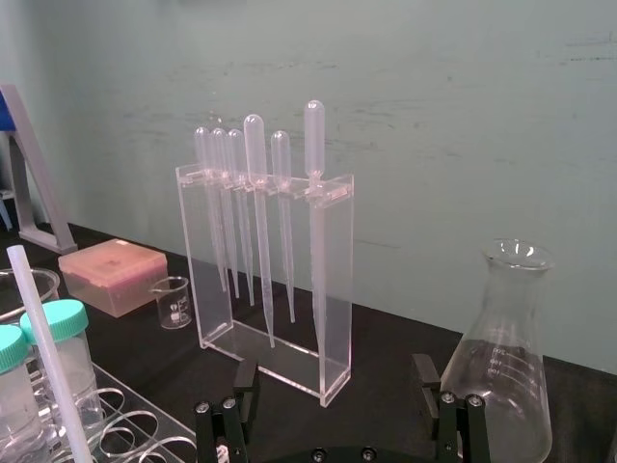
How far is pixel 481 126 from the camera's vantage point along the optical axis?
0.574 metres

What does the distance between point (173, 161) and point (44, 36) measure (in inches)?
24.55

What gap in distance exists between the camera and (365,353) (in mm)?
381

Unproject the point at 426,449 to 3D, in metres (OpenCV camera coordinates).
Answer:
(0.084, 0.156, 0.277)

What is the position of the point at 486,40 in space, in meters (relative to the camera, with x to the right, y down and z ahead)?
(0.248, -0.282, 0.536)

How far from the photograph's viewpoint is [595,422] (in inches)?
11.53

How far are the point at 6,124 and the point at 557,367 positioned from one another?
81.2cm

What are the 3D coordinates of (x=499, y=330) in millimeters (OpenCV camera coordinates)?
(122, 60, 246)

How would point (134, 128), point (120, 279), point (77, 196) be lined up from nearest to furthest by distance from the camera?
1. point (120, 279)
2. point (134, 128)
3. point (77, 196)

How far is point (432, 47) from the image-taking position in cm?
57.8

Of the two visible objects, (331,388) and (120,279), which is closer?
(331,388)

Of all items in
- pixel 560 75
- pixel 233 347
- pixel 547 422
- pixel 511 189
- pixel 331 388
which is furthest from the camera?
pixel 511 189

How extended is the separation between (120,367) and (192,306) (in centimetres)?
11.4

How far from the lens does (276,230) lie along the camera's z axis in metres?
0.786

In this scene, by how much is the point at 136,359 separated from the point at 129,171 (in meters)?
0.874

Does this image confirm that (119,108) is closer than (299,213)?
No

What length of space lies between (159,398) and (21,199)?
57.0 cm

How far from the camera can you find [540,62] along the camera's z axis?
1.676 feet

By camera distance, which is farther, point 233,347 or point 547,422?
point 233,347

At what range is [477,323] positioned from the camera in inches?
10.31

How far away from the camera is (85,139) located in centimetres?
119.4

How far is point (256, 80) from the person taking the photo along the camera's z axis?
772mm

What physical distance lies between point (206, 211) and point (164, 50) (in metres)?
0.716
